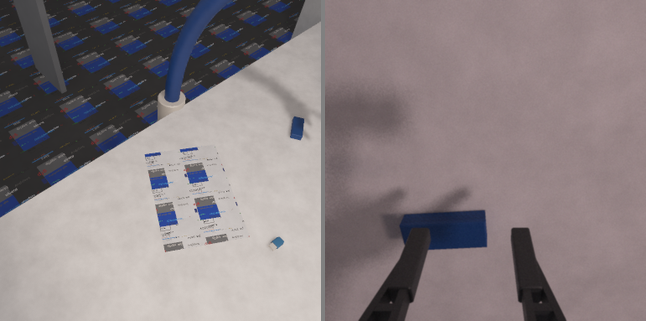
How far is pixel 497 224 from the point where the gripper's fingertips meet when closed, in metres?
0.11

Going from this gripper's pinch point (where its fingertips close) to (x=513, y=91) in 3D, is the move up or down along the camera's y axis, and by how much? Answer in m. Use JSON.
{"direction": "up", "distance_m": 0.097}

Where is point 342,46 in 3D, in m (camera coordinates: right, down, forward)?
(-0.105, -0.083, 0.185)

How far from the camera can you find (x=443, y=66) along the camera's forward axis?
0.625 ft

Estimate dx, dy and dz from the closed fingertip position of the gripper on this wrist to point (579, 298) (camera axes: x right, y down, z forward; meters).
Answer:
(0.121, 0.122, 0.156)

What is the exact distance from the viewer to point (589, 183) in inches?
9.22

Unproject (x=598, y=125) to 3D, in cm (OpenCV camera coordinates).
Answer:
(9.3, -2.9, 21.0)

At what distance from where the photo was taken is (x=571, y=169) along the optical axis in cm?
22.8

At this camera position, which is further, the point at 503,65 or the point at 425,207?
the point at 425,207

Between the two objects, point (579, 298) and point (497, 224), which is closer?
point (497, 224)

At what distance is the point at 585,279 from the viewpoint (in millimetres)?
289

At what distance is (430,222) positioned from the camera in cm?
23.4

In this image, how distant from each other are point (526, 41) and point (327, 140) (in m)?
0.18

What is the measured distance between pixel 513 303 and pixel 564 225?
5.06 inches

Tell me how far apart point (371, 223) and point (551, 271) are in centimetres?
20.1

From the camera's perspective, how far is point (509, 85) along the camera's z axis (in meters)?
0.20

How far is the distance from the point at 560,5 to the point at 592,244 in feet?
0.74

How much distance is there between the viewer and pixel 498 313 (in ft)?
1.04

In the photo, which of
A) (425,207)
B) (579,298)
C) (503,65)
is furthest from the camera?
(579,298)

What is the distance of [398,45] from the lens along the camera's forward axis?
7.25 inches

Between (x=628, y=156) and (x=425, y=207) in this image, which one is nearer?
(x=628, y=156)

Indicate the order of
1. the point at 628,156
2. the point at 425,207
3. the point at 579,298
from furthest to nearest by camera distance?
the point at 579,298, the point at 425,207, the point at 628,156

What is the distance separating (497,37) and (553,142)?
0.10 metres

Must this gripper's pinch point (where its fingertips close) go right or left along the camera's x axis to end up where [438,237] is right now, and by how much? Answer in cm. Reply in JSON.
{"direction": "left", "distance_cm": 3.5}

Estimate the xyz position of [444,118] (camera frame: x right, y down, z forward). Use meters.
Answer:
(-0.034, -0.034, 0.208)

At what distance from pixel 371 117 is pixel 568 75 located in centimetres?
16.0

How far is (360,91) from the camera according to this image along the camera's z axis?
199 millimetres
